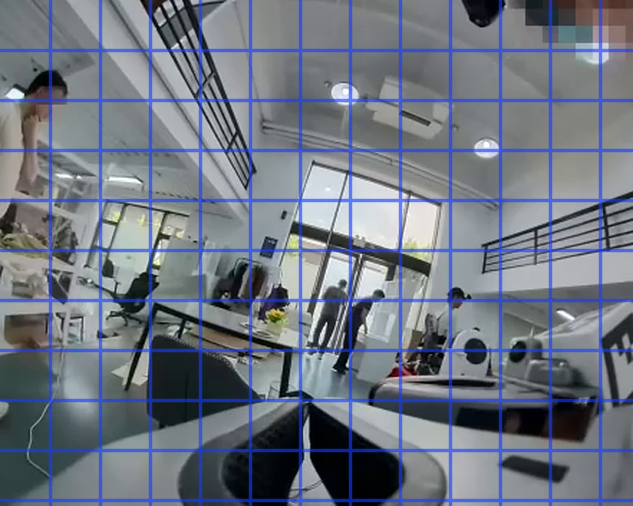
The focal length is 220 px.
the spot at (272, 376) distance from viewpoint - 7.9 ft.
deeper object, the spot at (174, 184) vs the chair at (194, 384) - The spot at (174, 184).
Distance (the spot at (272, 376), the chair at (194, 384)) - 7.2 ft.
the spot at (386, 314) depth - 13.0 ft.
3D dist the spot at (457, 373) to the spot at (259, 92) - 18.5 ft.
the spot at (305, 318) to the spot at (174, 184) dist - 13.7 ft.
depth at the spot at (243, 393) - 1.8 ft.
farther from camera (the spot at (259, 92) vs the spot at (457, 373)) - The spot at (259, 92).
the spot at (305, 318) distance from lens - 14.2 ft.
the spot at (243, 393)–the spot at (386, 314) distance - 12.6 ft.
